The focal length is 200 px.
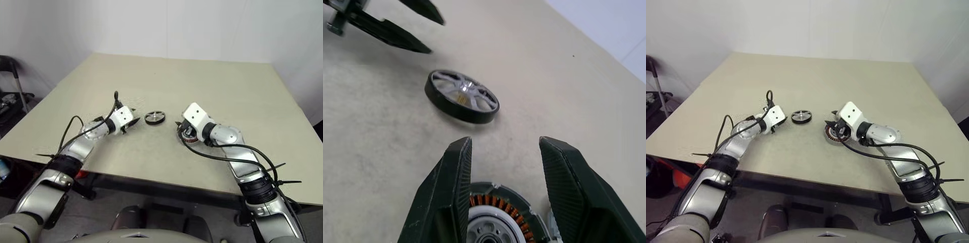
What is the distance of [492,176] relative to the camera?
18.7 centimetres

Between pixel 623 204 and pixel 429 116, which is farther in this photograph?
pixel 429 116

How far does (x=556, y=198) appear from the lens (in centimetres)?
7.8

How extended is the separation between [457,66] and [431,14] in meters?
0.079

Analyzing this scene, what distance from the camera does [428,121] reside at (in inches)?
7.85

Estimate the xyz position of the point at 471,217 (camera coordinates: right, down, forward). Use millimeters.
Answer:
(-8, 65, 137)

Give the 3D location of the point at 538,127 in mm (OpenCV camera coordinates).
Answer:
(69, 6, 255)

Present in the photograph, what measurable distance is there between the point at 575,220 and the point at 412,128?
15.9 centimetres

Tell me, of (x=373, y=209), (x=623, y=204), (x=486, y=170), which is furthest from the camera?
(x=486, y=170)

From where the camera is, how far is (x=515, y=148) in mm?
219

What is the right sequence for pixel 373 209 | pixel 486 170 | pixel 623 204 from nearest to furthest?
pixel 623 204, pixel 373 209, pixel 486 170

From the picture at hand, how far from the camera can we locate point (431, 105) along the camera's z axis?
0.213 meters

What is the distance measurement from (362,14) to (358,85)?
0.231ft

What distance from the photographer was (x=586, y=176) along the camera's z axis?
6.5 cm

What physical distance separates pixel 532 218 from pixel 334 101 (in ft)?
0.637

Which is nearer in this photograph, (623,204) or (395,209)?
(623,204)

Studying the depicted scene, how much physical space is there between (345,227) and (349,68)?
151mm

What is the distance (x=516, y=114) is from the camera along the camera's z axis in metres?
0.255

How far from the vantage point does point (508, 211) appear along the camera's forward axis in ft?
0.493

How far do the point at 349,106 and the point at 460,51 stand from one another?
17.2 cm

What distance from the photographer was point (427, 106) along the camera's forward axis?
210 millimetres

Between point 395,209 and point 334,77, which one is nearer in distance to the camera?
point 395,209

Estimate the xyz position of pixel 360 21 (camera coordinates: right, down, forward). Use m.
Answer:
(-0.124, -0.102, 0.198)
